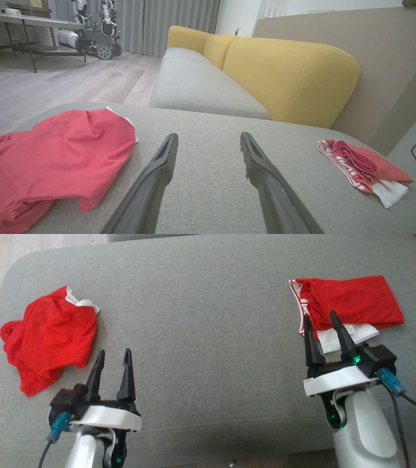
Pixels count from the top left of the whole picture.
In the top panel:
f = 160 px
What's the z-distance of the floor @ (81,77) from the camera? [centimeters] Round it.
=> 150
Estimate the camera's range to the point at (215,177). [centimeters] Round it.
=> 27
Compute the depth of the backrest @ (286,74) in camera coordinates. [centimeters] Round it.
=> 76
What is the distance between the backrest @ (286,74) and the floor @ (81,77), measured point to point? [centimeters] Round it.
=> 178
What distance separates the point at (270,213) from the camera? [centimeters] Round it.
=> 6
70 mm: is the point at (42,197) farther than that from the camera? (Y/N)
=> Y.
